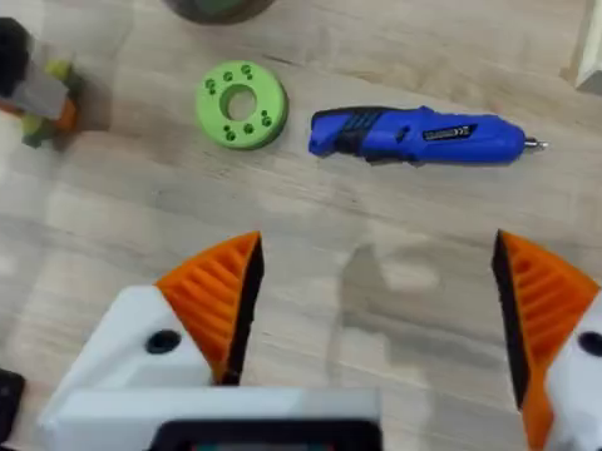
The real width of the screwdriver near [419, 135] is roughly 5 cm.
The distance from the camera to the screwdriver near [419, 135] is 42 cm.
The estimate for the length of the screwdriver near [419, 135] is 20 cm.
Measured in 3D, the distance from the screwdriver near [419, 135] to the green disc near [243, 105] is 19 cm.
